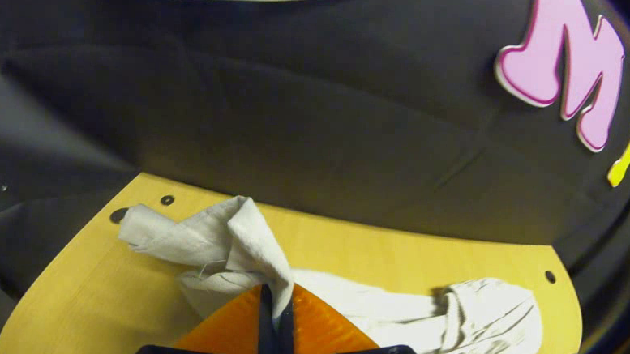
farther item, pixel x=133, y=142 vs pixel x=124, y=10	Pixel x=133, y=142
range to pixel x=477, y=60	180 millimetres
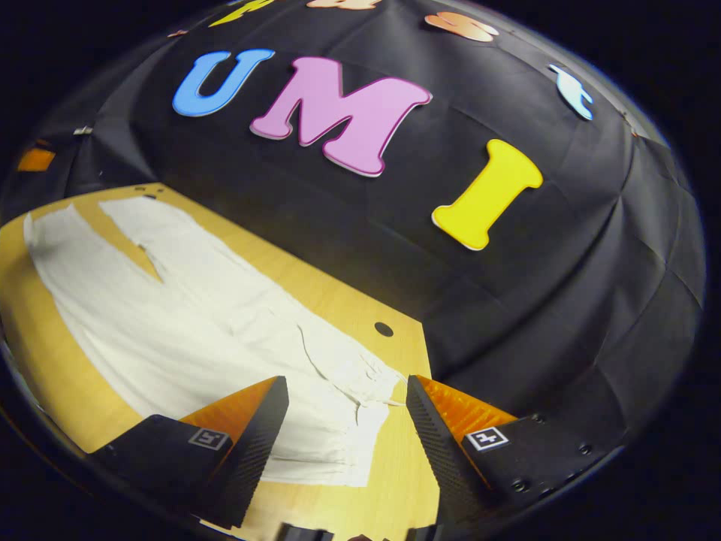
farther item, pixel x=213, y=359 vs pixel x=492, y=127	Pixel x=492, y=127
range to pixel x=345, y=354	425 millimetres
